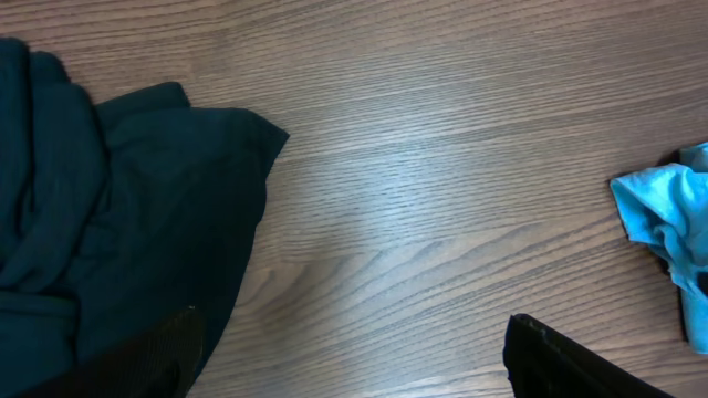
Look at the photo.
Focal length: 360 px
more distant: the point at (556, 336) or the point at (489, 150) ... point at (489, 150)
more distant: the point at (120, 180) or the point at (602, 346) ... point at (602, 346)
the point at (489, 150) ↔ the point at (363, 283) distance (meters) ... 0.16
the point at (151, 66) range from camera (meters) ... 0.30
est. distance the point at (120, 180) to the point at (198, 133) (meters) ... 0.07
